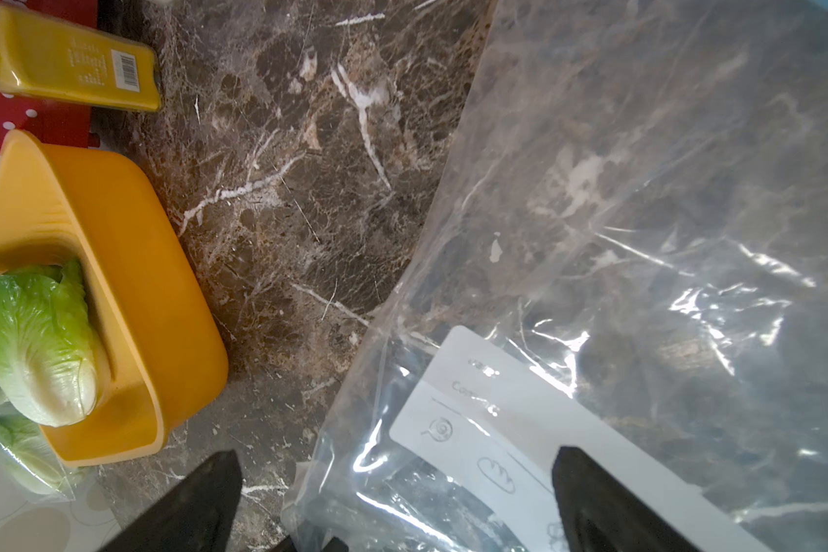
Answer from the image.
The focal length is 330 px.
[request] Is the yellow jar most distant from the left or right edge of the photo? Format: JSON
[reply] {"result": "right"}
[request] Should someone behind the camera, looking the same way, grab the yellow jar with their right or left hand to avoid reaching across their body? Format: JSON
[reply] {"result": "left"}
